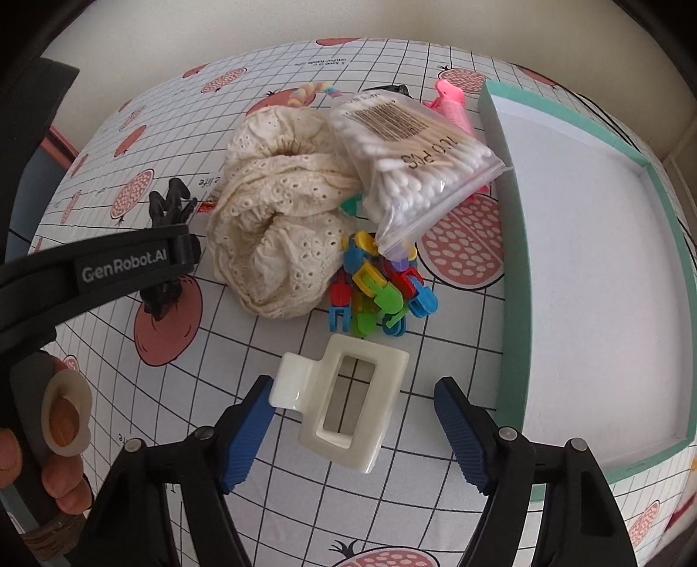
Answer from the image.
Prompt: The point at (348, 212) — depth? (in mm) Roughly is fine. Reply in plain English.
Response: It's 118 millimeters away.

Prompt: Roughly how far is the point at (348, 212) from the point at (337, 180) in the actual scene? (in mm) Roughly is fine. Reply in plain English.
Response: 16 millimeters or so.

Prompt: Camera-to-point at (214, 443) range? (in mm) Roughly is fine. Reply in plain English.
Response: 67 millimeters from the camera.

